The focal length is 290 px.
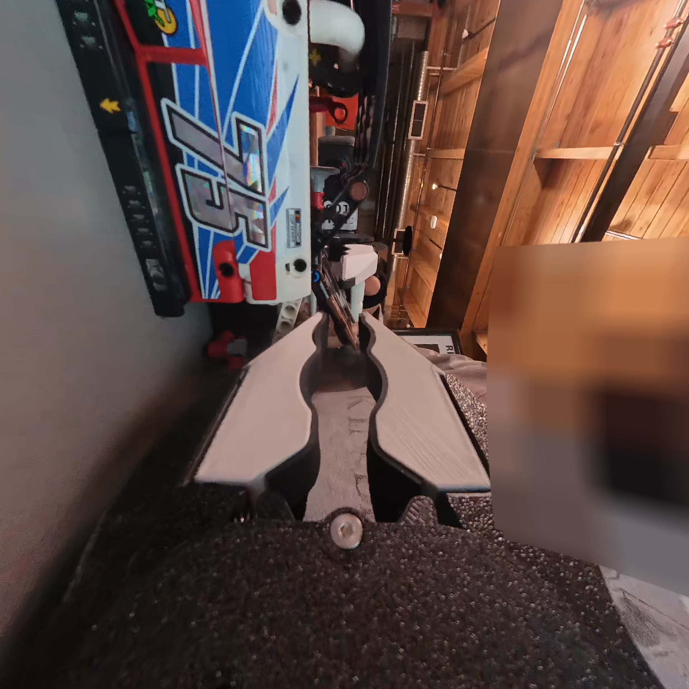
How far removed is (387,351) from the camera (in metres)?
0.10

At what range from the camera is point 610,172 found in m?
2.34

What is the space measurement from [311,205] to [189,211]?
2.23 inches

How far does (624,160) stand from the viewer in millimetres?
2195

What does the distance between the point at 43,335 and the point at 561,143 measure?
480.1 centimetres

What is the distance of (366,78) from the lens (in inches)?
4.00

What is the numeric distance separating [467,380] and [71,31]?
1.214 feet

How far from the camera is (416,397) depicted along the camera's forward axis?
86 mm

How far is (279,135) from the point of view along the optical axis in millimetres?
83

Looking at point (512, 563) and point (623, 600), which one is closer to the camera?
point (512, 563)

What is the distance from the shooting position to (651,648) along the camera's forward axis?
6.04 inches

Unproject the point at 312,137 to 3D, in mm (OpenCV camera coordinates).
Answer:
(-21, -138, 193)

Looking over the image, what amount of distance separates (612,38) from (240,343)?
4.73 m

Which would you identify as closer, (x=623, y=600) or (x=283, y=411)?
(x=283, y=411)

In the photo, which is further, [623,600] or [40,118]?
[623,600]

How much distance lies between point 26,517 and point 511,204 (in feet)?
15.33

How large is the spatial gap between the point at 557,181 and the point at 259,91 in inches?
180.17

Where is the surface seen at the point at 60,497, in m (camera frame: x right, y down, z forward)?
(-0.060, 0.032, 0.061)

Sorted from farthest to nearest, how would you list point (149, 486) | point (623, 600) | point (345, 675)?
point (623, 600)
point (149, 486)
point (345, 675)

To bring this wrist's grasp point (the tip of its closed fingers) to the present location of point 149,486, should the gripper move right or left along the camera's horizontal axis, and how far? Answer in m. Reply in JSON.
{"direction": "left", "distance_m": 0.042}

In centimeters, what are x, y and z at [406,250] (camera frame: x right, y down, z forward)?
(87.9, -132.5, 408.3)

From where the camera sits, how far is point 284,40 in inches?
2.88

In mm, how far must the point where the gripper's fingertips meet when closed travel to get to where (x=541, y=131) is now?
4542

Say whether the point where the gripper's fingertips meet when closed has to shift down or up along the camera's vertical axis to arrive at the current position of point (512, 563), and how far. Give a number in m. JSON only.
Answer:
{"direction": "down", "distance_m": 0.051}

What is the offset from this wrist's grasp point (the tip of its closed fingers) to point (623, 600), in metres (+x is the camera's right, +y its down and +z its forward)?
(0.163, 0.164, 0.016)

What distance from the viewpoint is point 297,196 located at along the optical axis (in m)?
0.09

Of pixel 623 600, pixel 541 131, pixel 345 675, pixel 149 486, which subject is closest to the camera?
pixel 345 675
